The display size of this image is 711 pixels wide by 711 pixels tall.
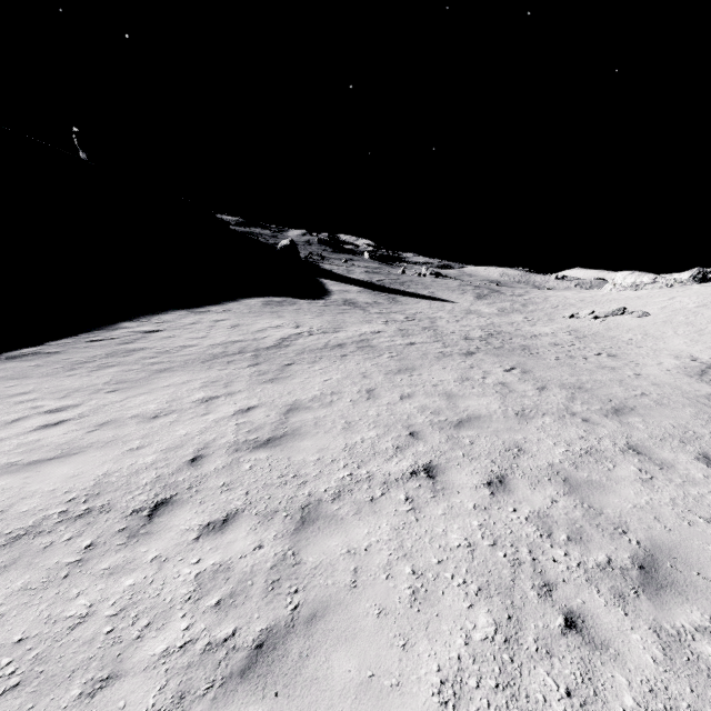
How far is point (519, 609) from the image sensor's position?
11.5 feet

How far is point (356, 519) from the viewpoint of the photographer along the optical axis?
15.9ft

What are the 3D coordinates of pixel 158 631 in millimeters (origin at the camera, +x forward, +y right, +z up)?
(3383, -1876, -2627)

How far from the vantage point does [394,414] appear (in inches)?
324

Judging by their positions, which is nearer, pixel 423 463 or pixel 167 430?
pixel 423 463

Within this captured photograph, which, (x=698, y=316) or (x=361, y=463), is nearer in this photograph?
(x=361, y=463)

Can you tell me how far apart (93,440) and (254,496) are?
423 centimetres

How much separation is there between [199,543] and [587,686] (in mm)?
4155

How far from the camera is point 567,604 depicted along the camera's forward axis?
3537 mm

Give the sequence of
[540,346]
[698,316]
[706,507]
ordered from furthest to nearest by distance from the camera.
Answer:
1. [698,316]
2. [540,346]
3. [706,507]

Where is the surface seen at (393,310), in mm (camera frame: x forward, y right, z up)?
(31719, 3420, 4014)

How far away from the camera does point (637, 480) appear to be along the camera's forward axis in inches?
226

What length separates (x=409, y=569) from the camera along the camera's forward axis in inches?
158

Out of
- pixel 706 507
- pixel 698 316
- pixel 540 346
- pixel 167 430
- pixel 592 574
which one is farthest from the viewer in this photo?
pixel 698 316

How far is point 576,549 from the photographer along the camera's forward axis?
4.28 metres

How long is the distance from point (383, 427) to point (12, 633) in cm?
584

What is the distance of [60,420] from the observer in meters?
8.20

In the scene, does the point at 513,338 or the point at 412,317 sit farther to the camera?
the point at 412,317

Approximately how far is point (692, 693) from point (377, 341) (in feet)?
47.4

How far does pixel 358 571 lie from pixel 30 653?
3069 millimetres

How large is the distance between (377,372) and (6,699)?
31.9 ft

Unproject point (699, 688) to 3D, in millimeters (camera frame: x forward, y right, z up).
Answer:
(2812, 2720, -2632)

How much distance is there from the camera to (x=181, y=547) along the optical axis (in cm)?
443
